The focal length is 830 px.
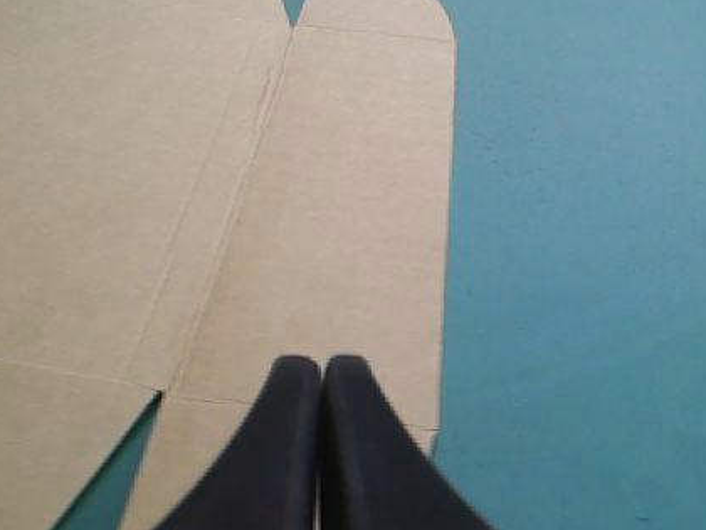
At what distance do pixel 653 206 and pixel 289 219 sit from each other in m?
0.173

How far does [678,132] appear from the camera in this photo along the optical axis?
1.469ft

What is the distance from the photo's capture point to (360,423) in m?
0.099

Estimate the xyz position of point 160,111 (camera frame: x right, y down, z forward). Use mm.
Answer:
(-100, -79, 422)

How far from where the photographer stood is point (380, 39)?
1.636 feet

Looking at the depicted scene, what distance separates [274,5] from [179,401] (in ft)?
0.982

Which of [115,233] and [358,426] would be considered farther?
[115,233]

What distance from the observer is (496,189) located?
405 millimetres

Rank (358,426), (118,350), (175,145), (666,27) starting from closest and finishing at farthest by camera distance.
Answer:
(358,426)
(118,350)
(175,145)
(666,27)

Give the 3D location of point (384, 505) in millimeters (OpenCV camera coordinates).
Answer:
(3, 23, 83)

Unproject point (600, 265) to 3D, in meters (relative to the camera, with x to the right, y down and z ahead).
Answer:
(0.108, 0.000, 0.373)

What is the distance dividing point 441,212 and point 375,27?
17.2 centimetres

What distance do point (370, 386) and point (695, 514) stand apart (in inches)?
8.86

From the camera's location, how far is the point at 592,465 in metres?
0.303

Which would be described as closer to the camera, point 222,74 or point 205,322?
point 205,322

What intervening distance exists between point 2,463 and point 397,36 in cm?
33.6

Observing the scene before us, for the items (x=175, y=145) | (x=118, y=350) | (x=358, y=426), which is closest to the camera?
(x=358, y=426)

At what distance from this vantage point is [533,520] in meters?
0.287

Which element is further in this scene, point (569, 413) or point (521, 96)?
point (521, 96)

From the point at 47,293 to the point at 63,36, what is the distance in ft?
0.662

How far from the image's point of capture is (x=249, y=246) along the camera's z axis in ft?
1.181

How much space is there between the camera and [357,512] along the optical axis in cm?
8.2

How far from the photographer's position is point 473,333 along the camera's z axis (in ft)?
1.118
